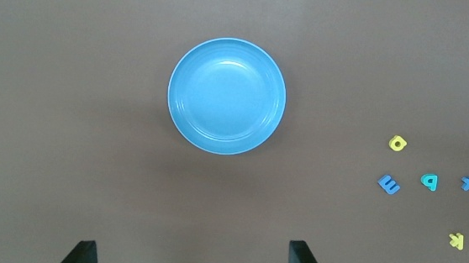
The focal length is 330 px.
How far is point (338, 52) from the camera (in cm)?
54.8
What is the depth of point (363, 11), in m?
0.532
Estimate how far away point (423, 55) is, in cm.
54.7
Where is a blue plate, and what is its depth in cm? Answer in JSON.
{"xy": [228, 96], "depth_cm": 56.1}
